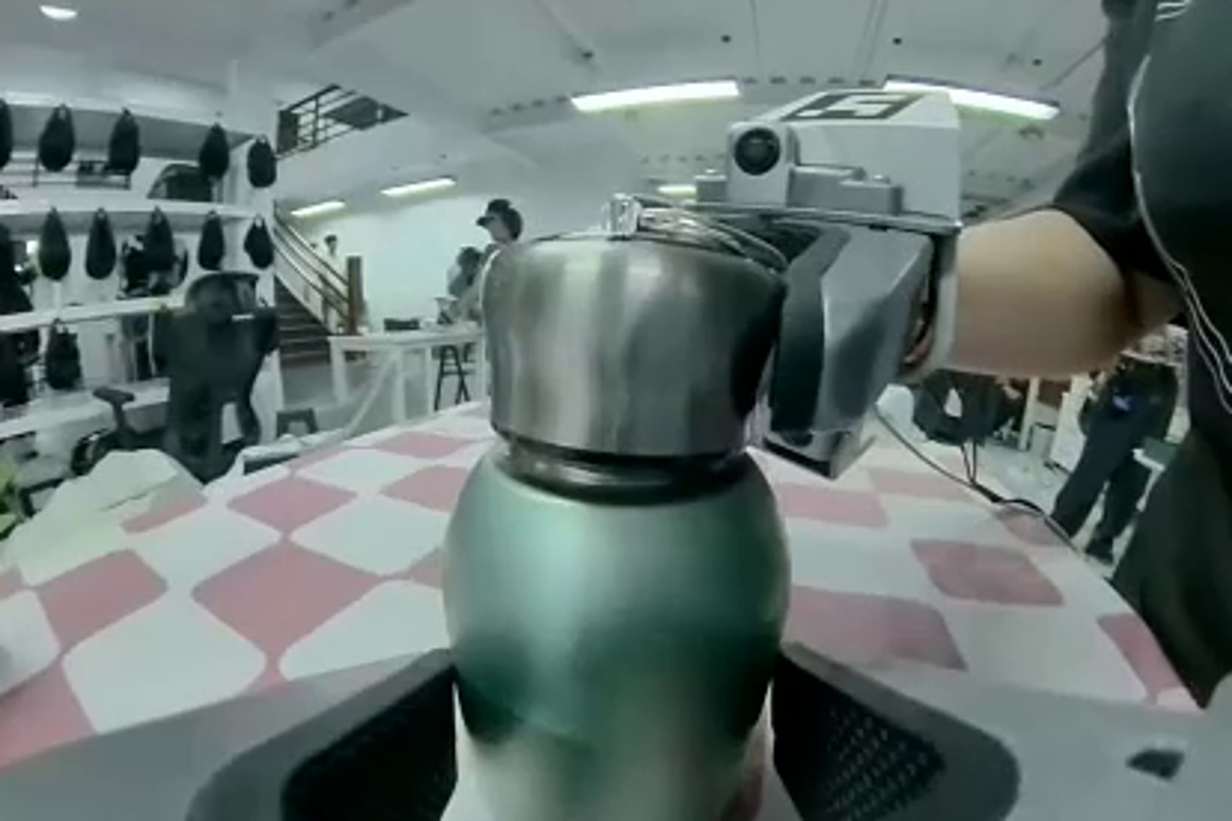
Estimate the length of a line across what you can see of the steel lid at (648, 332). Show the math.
Actual size ≈ 4.9 cm
Edge pixels: (485, 304), (769, 354)
Size in pixels = √((769 − 485)² + (354 − 304)²) = 288 px
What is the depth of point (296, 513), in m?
0.255
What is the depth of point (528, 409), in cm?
6.7
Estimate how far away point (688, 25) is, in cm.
233.2
